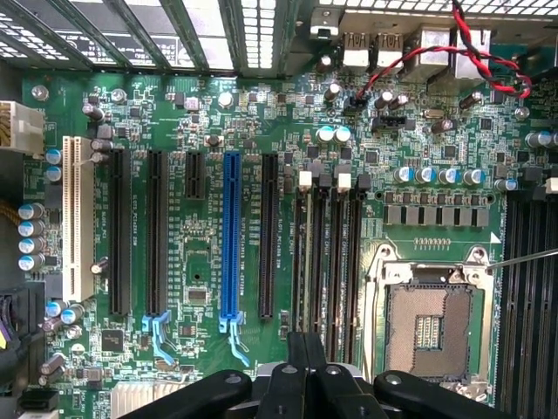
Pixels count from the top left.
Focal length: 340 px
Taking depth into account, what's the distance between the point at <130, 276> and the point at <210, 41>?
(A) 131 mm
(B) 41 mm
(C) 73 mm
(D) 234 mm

A

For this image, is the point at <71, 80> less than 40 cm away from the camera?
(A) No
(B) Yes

B

